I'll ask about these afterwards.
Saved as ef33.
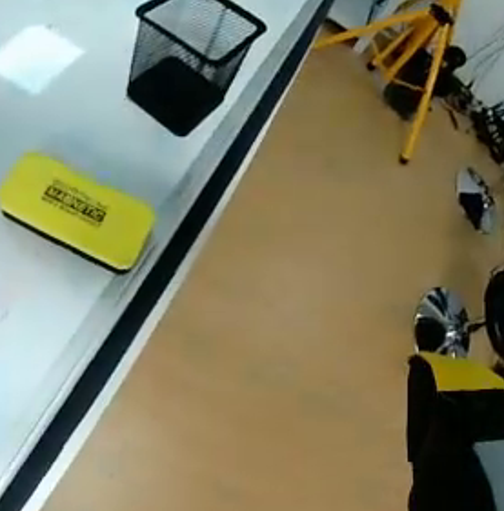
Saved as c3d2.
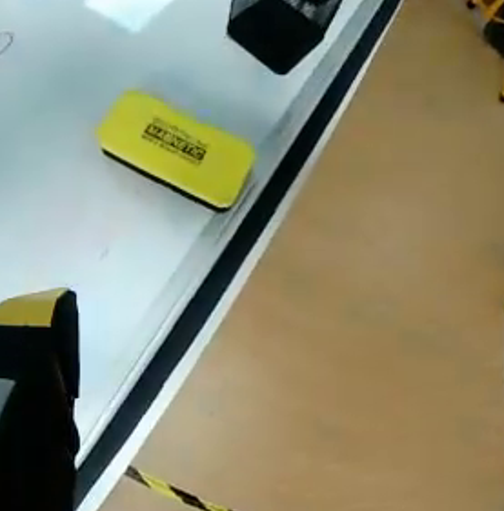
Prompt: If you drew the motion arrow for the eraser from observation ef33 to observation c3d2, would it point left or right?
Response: Right

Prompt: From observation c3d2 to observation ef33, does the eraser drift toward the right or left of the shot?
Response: Left

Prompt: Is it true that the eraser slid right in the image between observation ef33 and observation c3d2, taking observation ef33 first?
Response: Yes

